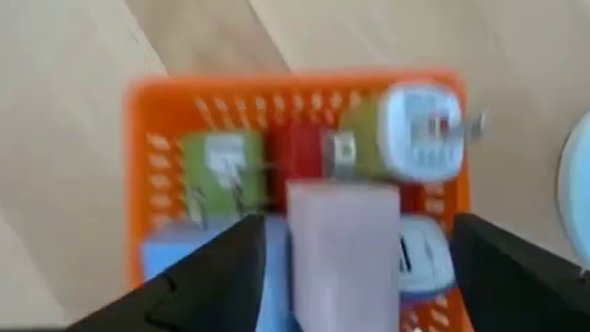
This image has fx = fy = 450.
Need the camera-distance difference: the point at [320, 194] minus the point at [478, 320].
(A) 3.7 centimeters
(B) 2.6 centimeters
A

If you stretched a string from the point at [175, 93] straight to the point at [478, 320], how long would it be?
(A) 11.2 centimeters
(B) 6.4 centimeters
A

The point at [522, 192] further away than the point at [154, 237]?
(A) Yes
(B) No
A

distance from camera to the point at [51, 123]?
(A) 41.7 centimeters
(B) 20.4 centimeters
B

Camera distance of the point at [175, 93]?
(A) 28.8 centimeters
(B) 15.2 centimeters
B

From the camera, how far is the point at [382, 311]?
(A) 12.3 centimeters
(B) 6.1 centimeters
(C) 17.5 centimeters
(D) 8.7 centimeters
A

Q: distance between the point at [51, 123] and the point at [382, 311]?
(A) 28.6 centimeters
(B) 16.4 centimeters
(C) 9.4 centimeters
B

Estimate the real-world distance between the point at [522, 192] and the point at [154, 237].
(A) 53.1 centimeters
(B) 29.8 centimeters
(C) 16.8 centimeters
C

